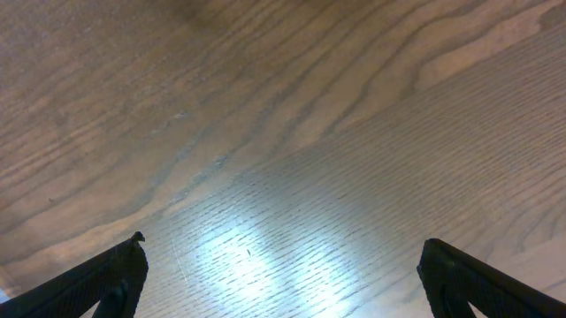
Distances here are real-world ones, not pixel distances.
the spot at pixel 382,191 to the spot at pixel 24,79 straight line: 28.1 centimeters
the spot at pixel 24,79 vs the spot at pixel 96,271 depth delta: 12.8 centimeters
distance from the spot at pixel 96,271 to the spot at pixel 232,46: 17.1 centimeters
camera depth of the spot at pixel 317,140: 22.4 centimeters
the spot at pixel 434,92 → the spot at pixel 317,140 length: 9.7 centimeters
